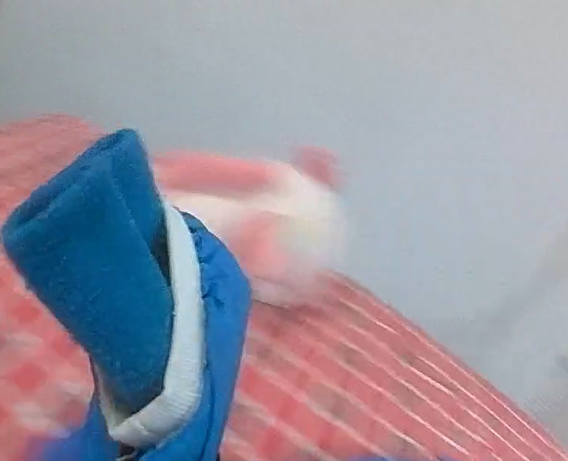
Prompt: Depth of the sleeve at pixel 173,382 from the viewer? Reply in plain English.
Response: The camera is 3.6 in from the sleeve at pixel 173,382.

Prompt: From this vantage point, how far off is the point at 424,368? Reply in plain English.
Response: Its depth is about 25.0 in.

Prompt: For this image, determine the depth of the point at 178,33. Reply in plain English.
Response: It's about 42.0 in away.

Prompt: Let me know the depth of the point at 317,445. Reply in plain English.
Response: Its depth is about 15.9 in.

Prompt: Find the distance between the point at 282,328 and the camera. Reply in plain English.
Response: Roughly 20.9 in.

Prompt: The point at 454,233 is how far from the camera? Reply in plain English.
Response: It's roughly 41.3 in from the lens.

